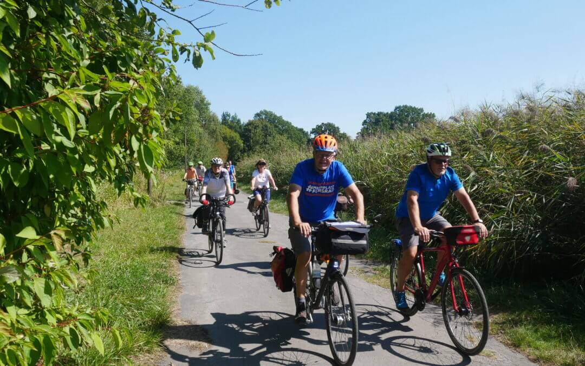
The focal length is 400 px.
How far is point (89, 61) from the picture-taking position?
2514 millimetres

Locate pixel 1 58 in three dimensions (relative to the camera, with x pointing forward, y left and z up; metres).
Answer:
(1.62, 1.17, 0.50)

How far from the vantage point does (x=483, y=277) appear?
597 cm

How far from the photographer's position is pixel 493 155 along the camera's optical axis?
280 inches

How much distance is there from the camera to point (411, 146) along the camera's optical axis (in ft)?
32.9

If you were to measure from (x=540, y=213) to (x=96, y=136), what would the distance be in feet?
19.1

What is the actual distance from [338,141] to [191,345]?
1416cm

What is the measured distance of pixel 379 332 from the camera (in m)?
4.55

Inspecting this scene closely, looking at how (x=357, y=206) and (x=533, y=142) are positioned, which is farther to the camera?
(x=533, y=142)

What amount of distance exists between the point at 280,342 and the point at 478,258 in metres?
3.56

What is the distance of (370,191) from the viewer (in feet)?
37.0

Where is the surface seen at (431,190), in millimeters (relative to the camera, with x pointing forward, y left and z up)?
(4660, -1611, -81)

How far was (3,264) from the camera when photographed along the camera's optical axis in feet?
6.17

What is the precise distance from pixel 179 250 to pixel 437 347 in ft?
18.9

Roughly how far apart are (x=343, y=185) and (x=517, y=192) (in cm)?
337

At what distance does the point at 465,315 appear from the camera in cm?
407

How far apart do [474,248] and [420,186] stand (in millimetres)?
2118

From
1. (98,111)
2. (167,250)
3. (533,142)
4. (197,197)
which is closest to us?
(98,111)

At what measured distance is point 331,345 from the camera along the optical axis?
12.5 ft

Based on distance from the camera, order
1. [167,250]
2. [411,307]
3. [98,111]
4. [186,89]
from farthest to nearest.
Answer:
[186,89]
[167,250]
[411,307]
[98,111]

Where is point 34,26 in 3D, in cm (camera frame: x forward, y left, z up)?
(221, 141, 85)

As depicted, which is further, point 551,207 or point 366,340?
point 551,207

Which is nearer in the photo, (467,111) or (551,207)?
(551,207)
